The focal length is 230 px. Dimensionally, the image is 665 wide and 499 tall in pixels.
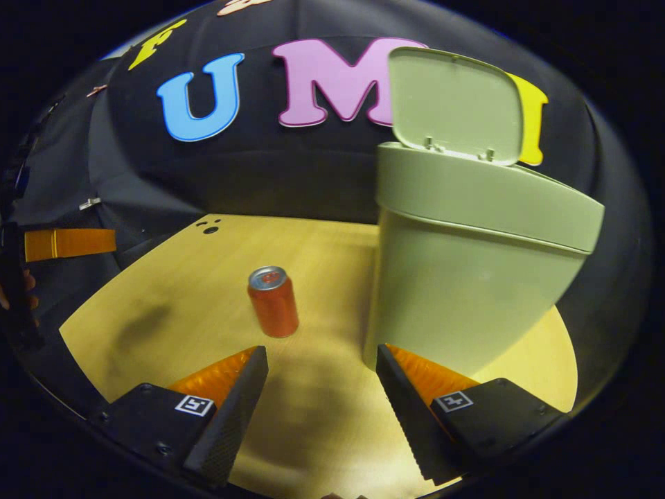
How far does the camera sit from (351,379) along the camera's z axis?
10.00 inches

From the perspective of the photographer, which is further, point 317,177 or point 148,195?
point 148,195

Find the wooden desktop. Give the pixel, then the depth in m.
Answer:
(185, 311), 0.355 m

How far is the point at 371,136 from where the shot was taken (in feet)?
1.457

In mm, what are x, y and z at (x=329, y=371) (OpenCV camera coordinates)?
(-2, 193, 267)

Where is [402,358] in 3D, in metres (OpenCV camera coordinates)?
(0.044, 0.074, 0.114)

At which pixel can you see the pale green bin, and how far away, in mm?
(463, 277), 134 mm

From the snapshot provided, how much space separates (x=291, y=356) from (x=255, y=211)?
581mm

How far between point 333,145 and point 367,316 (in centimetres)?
43.3

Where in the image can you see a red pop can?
[273, 302]

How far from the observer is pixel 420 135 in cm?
24.4

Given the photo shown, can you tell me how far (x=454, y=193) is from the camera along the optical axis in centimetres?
10.6

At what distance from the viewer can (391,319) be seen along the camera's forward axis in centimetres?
18.6

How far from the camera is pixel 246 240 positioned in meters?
0.609

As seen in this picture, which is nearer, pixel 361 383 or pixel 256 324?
pixel 361 383

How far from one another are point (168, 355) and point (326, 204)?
0.581 m

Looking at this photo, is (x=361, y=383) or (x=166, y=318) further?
(x=166, y=318)

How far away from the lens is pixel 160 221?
72.8 centimetres

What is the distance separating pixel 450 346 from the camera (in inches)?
7.13

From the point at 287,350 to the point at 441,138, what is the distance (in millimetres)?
409
